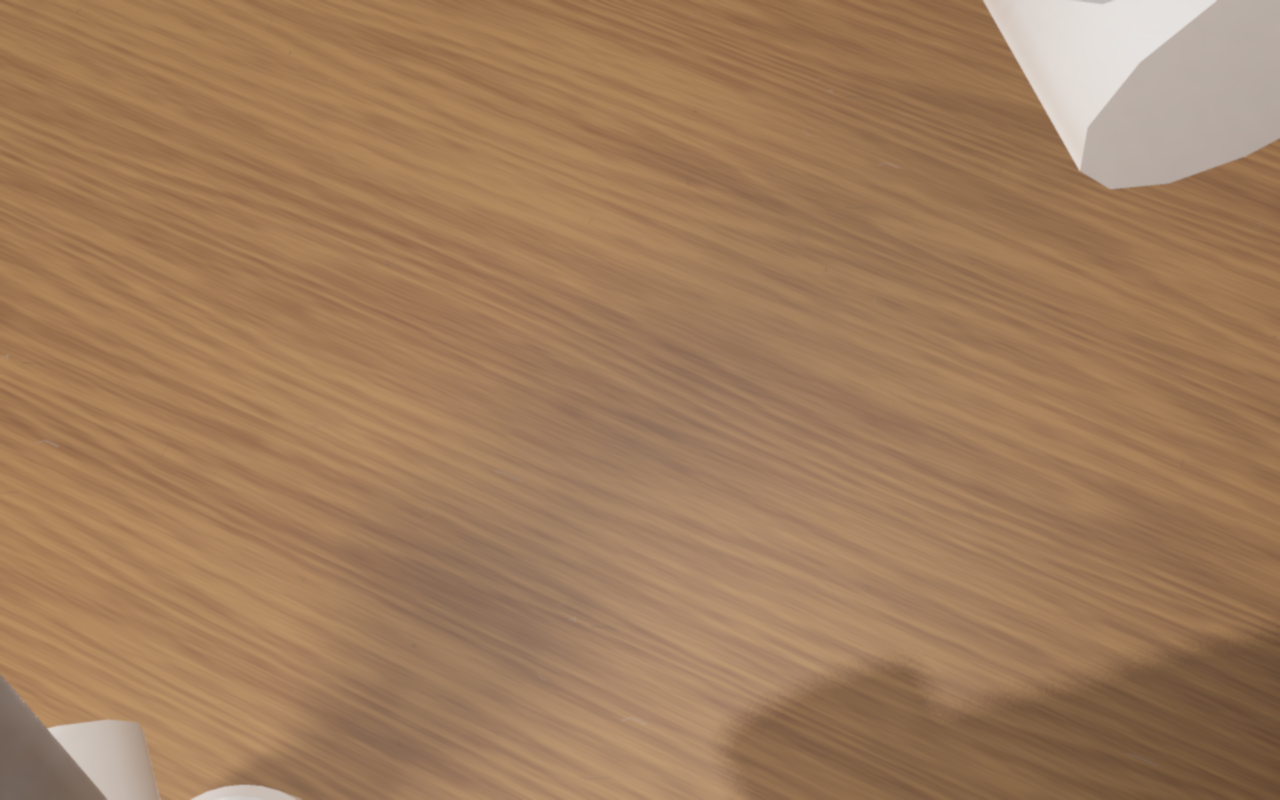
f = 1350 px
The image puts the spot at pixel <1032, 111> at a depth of 23.0 inches.
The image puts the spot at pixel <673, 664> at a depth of 19.7 inches.
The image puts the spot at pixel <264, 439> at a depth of 21.0 inches.
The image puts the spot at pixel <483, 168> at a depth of 22.7 inches.
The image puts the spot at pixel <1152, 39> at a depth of 5.9 inches.
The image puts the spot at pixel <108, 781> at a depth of 11.9 inches.
